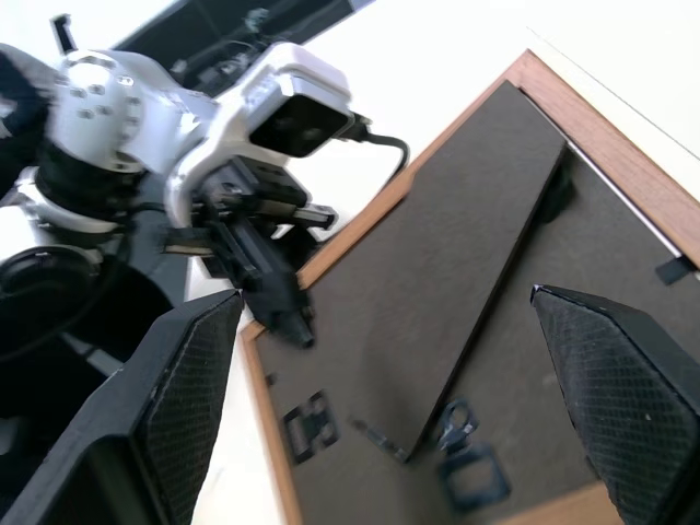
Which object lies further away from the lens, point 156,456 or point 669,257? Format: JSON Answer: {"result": "point 669,257"}
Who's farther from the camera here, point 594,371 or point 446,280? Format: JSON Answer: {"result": "point 446,280"}
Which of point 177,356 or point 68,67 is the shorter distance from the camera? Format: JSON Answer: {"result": "point 177,356"}
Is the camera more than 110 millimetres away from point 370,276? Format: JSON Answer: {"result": true}
